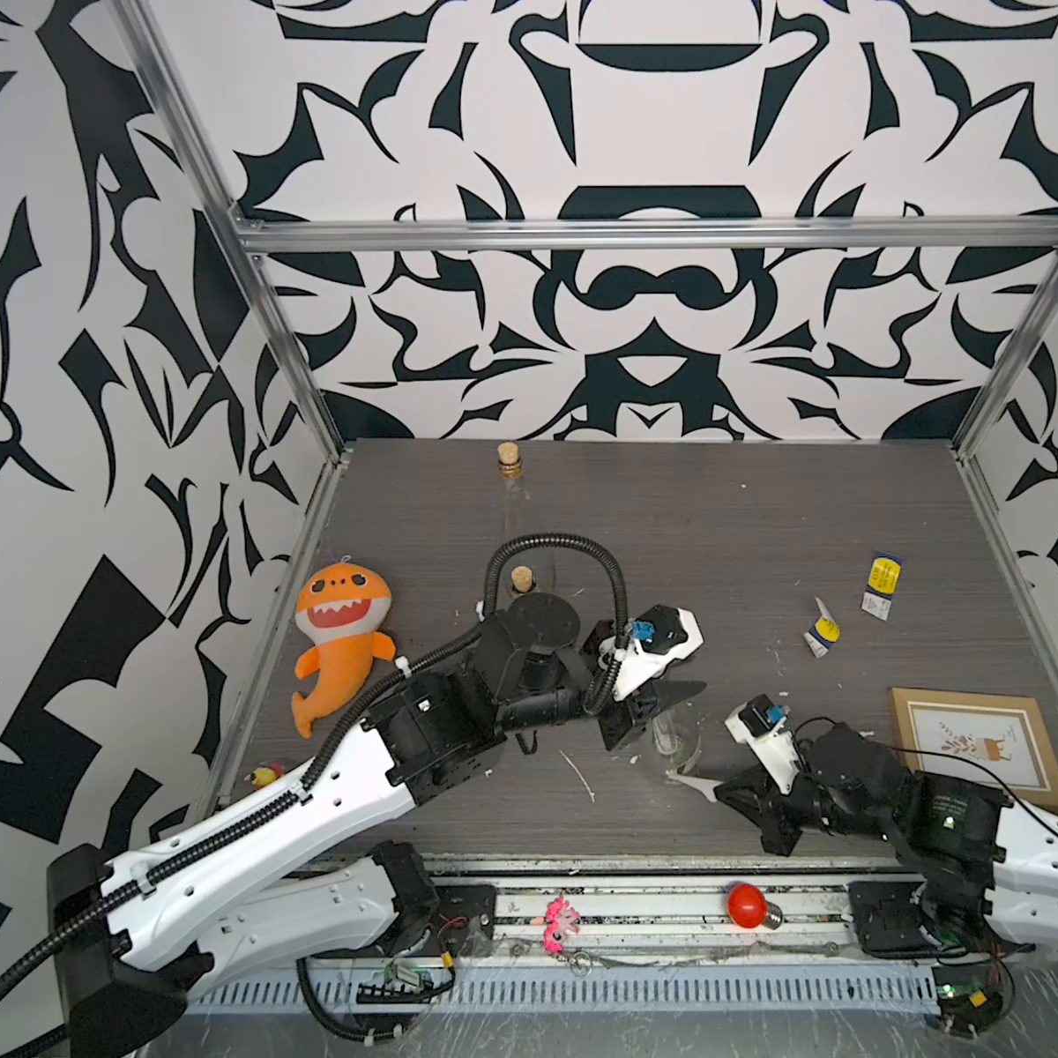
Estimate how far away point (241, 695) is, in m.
0.977
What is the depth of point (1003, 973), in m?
0.718
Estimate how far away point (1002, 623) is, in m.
1.020
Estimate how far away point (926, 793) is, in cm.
61.6
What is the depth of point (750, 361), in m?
1.140
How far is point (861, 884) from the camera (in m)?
0.778
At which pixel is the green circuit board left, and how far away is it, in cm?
(404, 982), 69.4 cm
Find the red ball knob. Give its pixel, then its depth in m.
(747, 904), 0.739 m
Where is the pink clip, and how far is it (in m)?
(559, 921), 0.751 m
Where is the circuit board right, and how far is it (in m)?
(969, 998), 0.717 m
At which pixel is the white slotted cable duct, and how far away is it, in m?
(821, 987), 0.722 m
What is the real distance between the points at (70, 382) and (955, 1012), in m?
1.138
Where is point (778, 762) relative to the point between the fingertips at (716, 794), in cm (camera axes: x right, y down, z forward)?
5.3, -6.3, -7.1
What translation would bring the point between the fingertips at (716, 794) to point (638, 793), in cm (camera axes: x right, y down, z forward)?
-8.6, 3.6, 9.1
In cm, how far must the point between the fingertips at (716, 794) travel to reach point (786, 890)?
15.5
